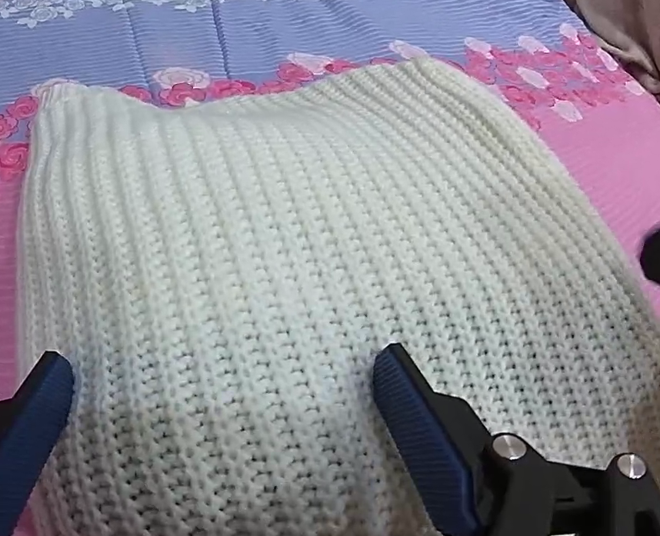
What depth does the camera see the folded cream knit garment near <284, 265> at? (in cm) about 13.2 cm
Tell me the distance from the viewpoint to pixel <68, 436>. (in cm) about 9.6 cm
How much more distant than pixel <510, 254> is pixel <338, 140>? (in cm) about 2.6 cm
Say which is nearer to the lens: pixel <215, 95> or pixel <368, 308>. pixel <368, 308>
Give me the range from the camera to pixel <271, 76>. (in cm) about 32.1 cm
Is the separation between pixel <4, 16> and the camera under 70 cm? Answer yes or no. yes
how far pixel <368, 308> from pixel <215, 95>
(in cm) about 22.4 cm
